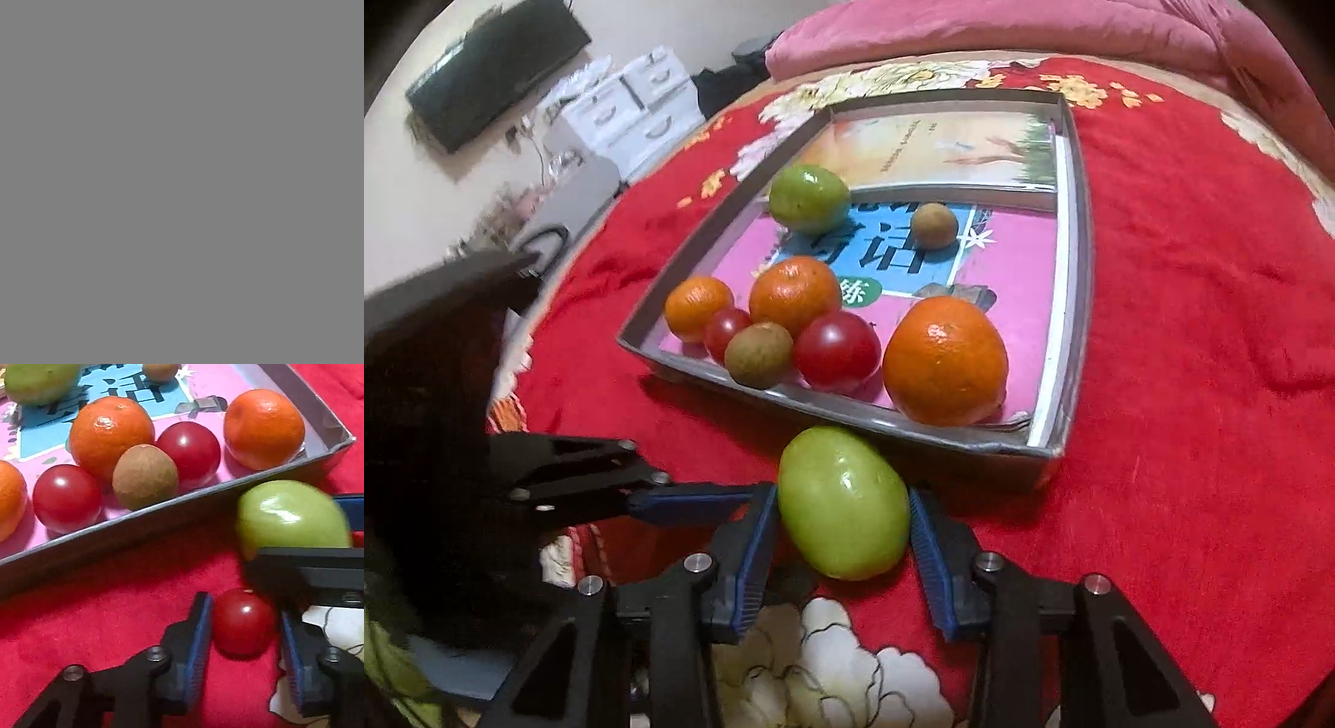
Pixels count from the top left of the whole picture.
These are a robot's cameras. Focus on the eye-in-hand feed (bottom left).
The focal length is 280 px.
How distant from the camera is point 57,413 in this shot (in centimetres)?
15.0

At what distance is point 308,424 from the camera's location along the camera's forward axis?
5.69 inches

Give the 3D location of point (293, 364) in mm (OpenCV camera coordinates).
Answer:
(88, -157, 188)

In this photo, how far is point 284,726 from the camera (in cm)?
9.8

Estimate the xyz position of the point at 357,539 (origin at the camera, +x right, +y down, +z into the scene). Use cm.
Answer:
(9.4, -0.3, 13.0)

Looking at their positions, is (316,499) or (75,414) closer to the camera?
(316,499)

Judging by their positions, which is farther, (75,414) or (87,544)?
(75,414)

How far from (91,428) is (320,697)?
0.410 feet

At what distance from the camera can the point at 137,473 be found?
96mm

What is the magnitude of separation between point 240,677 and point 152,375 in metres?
0.177

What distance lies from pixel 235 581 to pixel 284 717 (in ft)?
0.220

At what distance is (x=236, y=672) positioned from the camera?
10.9 centimetres

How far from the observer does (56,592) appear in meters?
0.114

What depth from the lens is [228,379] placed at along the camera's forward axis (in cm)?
17.5

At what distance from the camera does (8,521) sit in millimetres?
105

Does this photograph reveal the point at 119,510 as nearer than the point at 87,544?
No

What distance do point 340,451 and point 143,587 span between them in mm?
116

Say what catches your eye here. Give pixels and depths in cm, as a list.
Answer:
- red cherry tomato (243, 621): 10.3 cm
